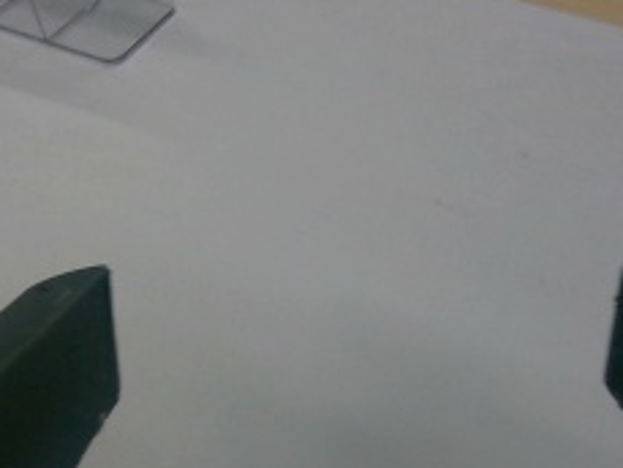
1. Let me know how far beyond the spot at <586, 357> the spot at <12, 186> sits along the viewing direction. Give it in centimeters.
Approximately 3.9 centimetres
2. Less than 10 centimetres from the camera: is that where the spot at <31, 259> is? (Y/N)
N
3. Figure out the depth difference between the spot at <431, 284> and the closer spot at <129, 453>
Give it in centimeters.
Approximately 4.3 centimetres
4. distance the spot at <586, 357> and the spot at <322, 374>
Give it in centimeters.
Approximately 9.4 centimetres
